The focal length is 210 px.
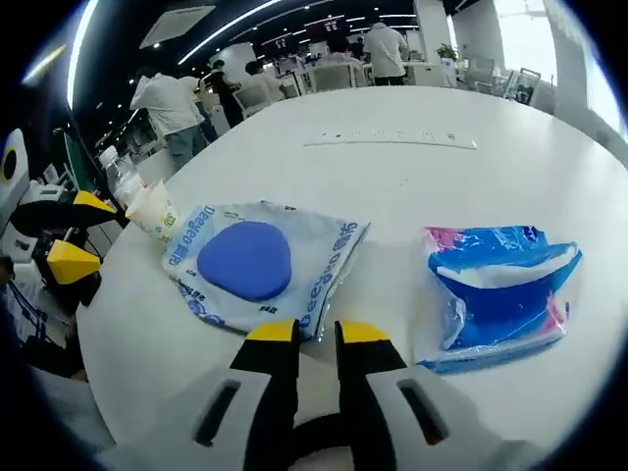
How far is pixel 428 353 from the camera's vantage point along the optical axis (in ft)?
0.293

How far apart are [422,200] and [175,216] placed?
298 millimetres

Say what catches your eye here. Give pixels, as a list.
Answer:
- blue tissue pack (500, 294)

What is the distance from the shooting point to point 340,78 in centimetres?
157.1

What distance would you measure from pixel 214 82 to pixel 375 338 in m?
3.627

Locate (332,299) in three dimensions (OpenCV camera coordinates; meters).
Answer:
(0.011, 0.048, 0.141)

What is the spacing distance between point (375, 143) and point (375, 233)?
0.184 metres

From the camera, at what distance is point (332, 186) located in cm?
23.3

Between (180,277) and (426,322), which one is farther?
(180,277)

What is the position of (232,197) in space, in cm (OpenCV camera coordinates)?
(-12.5, -5.1, 28.3)

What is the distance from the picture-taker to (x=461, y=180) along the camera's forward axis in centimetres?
18.8

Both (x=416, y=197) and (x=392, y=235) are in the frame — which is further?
(x=416, y=197)

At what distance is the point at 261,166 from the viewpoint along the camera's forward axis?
1.081ft

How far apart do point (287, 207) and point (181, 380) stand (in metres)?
0.194

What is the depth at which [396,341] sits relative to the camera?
108 millimetres

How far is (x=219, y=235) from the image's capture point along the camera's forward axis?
0.202 metres

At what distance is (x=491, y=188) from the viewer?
0.167 metres

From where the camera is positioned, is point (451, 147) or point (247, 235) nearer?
point (247, 235)
